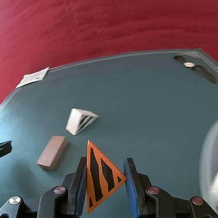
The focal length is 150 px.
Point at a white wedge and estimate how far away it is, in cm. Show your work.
Position in the image: (80, 121)
Edges: (71, 109), (86, 127)
Span in the image = √((86 - 71)² + (127 - 109)²) = 23 px
Physical span ≈ 4.1 cm
Depth = focal length × physical span / span in the image = 150 × 4.1 / 23 = 26.7 cm
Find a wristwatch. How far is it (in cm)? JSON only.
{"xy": [195, 66], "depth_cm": 32.7}
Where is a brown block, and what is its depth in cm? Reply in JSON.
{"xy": [52, 152], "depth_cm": 21.6}
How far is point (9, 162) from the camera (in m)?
0.237
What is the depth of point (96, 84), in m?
0.374
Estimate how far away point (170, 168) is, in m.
0.168
